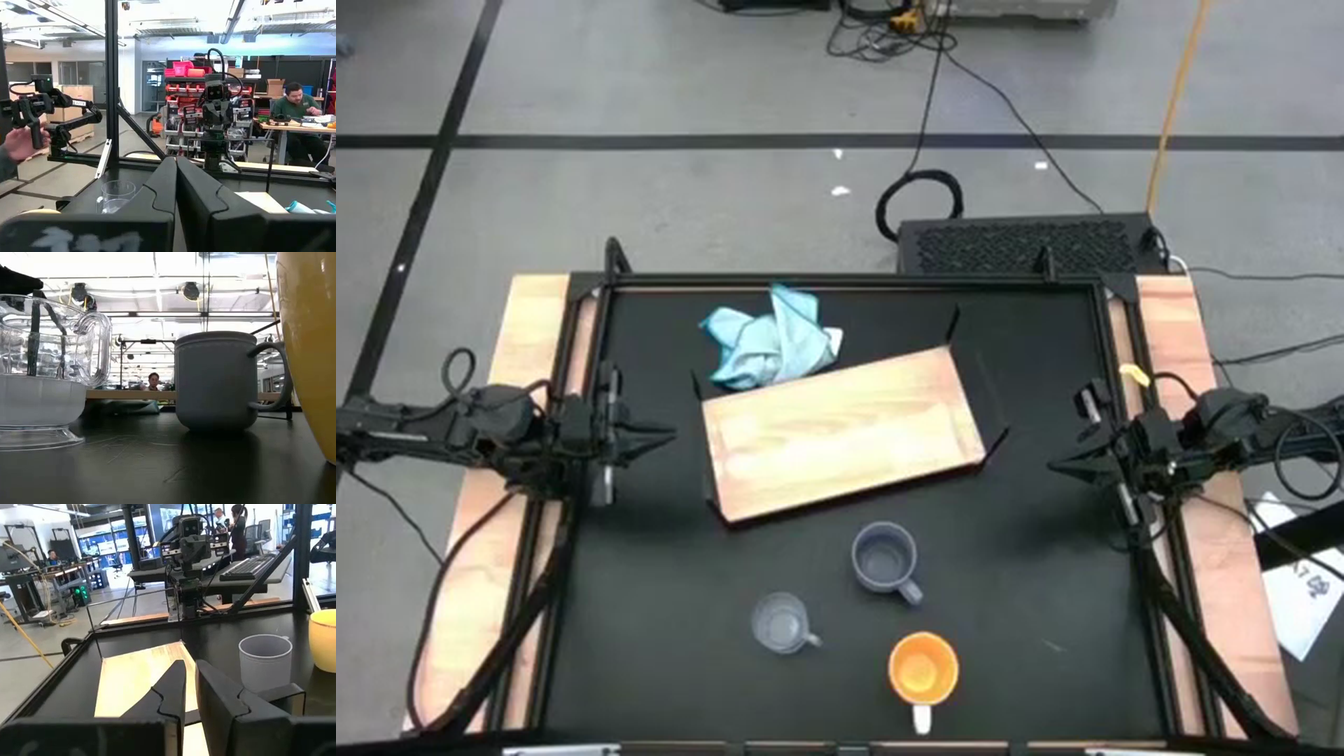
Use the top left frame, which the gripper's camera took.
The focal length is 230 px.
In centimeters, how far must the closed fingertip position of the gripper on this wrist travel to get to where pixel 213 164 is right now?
68.3

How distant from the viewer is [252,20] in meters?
4.555

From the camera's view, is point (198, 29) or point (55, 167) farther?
point (198, 29)

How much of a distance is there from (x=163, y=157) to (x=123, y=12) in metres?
4.541

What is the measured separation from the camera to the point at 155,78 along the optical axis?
5.062 metres

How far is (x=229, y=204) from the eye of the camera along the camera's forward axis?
0.063 meters

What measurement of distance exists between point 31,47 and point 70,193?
3.856 m

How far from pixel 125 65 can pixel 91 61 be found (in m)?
0.734

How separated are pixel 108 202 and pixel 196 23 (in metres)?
4.895

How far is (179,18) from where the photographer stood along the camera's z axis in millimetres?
4589

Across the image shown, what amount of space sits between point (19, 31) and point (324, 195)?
5665 millimetres

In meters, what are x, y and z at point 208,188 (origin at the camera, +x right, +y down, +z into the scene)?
(0.013, 0.020, 0.073)

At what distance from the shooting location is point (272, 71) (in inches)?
169.96

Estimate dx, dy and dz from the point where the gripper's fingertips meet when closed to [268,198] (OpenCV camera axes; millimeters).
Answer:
(226, 146, 425)

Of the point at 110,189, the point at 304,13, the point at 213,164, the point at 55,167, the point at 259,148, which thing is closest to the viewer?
the point at 110,189

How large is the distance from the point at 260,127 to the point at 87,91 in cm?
284.2

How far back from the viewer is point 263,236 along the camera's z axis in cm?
3.7

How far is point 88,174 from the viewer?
9.082ft

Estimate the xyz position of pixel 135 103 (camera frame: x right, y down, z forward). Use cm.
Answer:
(-72.9, -50.5, 503.4)

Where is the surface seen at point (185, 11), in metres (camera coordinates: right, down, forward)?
(0.329, -2.238, 4.488)

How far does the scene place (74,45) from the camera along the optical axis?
473.0 cm

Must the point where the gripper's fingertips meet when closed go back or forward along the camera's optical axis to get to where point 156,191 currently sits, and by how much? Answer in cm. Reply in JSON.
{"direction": "back", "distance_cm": 4.1}

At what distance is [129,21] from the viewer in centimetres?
469.1

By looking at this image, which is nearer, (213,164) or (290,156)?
(213,164)

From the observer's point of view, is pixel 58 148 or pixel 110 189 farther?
pixel 58 148

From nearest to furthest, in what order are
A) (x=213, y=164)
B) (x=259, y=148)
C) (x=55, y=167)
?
(x=213, y=164), (x=55, y=167), (x=259, y=148)

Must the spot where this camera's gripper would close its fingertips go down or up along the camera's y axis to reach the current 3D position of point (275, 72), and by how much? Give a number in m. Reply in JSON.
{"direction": "up", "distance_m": 0.998}
